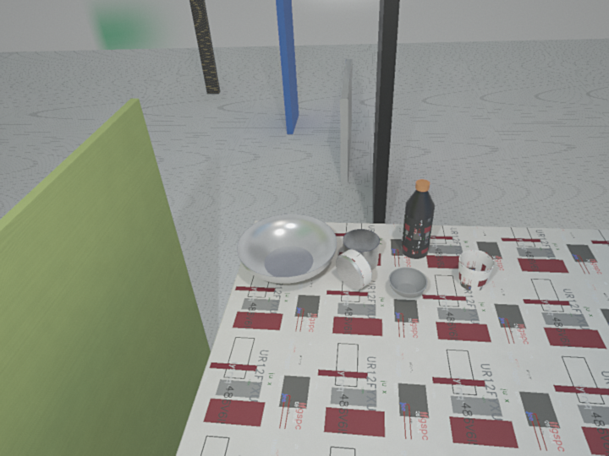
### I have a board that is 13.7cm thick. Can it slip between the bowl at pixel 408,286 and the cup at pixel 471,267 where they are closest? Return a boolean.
false

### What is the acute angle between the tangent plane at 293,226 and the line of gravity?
43°

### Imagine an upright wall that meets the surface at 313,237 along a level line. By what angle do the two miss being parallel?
54°

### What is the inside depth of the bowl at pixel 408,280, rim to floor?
2.9cm

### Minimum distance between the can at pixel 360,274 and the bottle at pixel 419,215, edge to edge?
13.8cm

